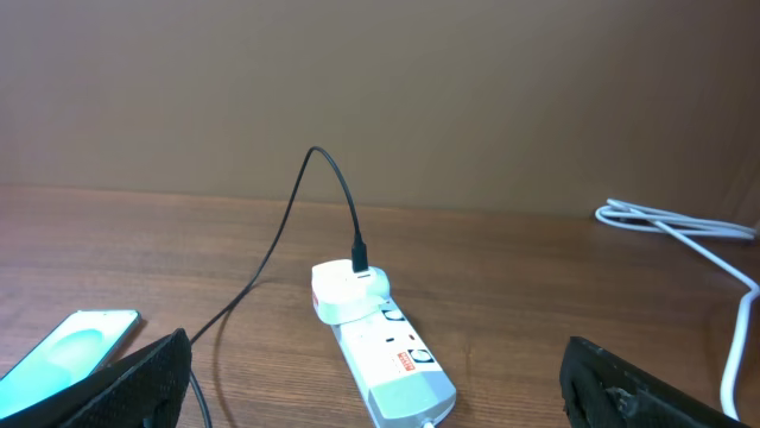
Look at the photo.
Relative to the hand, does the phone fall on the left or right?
left
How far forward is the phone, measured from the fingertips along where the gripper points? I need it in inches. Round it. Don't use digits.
seven inches
